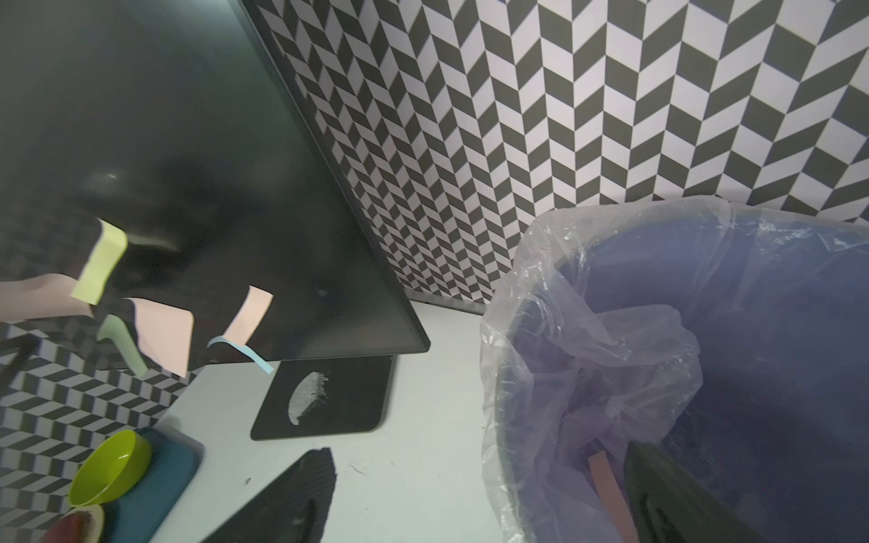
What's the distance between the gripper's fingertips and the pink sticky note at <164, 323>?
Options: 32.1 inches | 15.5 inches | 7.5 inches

15.5 inches

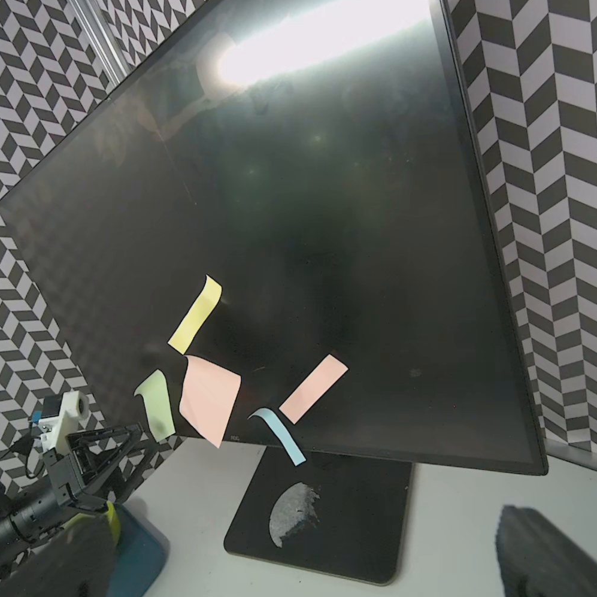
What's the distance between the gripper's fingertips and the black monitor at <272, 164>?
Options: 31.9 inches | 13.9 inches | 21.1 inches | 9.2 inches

9.2 inches

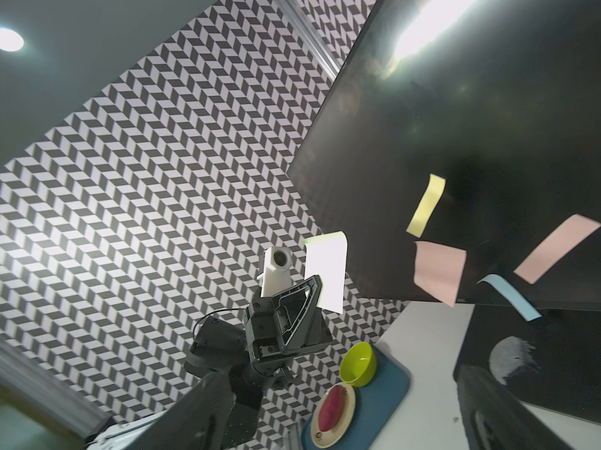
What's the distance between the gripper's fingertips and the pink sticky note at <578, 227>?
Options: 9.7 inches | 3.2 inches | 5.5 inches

9.7 inches

